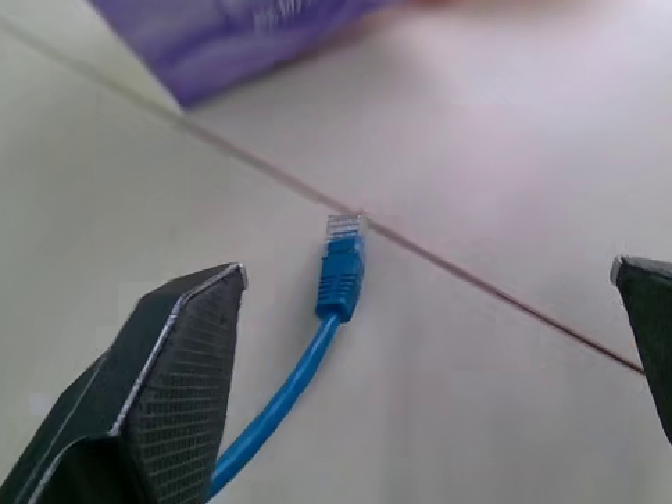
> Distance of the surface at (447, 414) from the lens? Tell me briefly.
Somewhere near 14.4 cm.
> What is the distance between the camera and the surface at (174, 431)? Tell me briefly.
Somewhere near 6.9 cm.
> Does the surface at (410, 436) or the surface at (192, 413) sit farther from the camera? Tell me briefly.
The surface at (410, 436), by depth.
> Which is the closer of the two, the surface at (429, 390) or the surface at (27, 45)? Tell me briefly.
The surface at (429, 390) is closer to the camera.
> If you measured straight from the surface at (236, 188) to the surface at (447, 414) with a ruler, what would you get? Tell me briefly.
approx 12.0 cm
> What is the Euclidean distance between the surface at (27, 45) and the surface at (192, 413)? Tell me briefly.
Looks like 31.2 cm.
